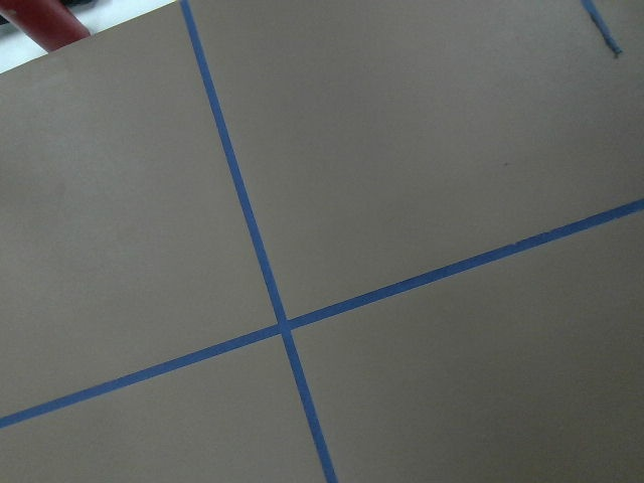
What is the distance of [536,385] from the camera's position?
393 mm

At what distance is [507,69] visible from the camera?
1.448 feet

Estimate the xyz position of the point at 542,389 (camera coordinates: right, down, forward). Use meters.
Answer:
(0.185, 0.122, 0.392)

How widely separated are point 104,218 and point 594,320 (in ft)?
1.525

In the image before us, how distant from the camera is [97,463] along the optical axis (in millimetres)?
432

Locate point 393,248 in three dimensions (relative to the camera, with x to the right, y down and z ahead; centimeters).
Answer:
(6.5, 0.3, 42.8)

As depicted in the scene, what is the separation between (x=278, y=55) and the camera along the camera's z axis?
476mm

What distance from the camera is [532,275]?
40.8 cm

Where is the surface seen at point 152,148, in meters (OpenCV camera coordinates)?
(-0.173, -0.098, 0.478)

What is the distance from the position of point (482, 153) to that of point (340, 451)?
0.969 feet

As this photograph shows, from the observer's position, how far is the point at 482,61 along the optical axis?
0.446 m

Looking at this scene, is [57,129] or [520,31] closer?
[520,31]

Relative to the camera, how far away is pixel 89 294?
1.509 feet

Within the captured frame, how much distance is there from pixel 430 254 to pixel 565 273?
0.377 feet

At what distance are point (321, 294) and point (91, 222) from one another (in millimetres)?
246

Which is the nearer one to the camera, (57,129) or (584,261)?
(584,261)

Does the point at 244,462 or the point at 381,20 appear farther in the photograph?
the point at 381,20

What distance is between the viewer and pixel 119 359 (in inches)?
17.51

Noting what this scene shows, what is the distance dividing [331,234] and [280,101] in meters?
0.147

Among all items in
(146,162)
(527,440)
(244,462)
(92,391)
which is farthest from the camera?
(146,162)

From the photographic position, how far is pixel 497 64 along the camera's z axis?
44.4 cm

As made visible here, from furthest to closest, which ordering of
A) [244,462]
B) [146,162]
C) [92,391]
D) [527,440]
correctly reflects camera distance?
[146,162]
[92,391]
[244,462]
[527,440]

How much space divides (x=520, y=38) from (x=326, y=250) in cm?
27.3
